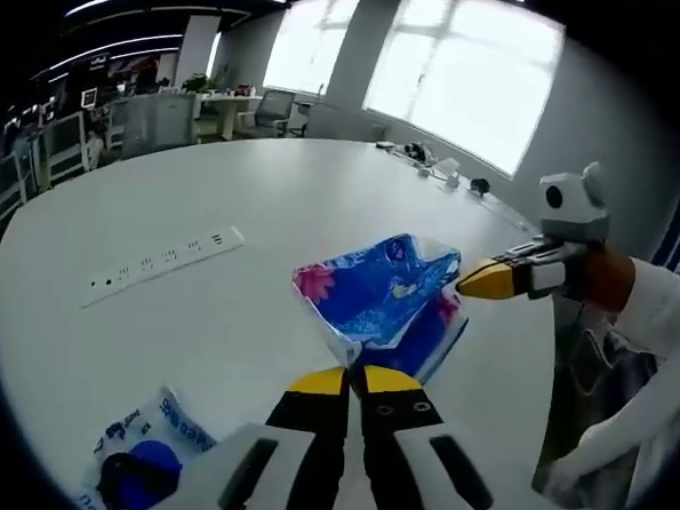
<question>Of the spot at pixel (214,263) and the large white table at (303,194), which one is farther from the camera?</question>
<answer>the large white table at (303,194)</answer>
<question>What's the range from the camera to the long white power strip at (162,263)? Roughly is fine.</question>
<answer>283 mm</answer>
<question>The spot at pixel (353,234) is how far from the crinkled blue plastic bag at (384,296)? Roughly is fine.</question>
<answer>326 mm</answer>
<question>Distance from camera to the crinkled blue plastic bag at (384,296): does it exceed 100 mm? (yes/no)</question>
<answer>yes</answer>
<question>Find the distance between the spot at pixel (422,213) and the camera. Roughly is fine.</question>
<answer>667 mm</answer>
